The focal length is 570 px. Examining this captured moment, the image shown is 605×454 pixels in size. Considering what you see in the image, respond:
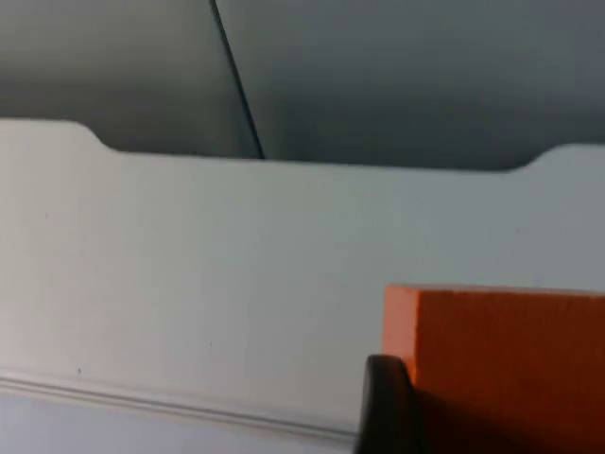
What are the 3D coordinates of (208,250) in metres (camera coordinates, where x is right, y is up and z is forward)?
(-0.074, -0.005, 0.453)

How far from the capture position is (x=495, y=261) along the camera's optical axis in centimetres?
42.1

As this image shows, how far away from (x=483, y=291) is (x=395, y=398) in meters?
0.028

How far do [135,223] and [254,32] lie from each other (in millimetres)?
179

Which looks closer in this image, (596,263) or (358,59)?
(596,263)

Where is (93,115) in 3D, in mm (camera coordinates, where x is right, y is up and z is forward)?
(-216, 132, 601)

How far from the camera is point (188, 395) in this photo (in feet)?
1.324

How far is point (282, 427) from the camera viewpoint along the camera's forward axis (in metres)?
0.386

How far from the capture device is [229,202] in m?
0.469

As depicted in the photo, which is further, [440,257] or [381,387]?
[440,257]

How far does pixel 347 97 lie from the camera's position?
0.504 m

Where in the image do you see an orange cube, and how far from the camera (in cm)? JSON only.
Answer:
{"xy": [501, 370], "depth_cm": 10.5}

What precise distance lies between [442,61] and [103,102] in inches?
13.02

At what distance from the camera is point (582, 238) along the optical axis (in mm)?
421

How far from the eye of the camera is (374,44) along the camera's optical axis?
1.461ft

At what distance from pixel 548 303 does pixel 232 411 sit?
1.051 feet

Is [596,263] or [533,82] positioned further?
[533,82]

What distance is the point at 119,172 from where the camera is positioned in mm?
495
